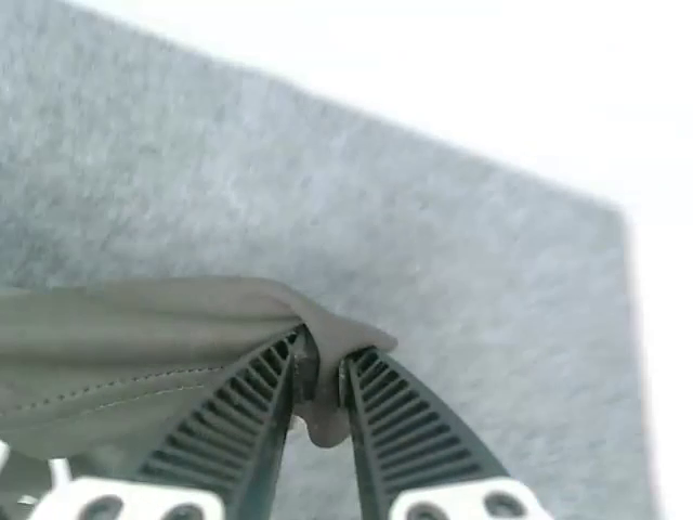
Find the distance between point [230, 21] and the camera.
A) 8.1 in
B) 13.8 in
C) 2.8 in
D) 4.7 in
B) 13.8 in
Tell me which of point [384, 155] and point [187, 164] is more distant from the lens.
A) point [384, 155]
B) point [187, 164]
A) point [384, 155]
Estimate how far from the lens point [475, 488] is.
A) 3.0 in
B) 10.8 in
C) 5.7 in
A) 3.0 in
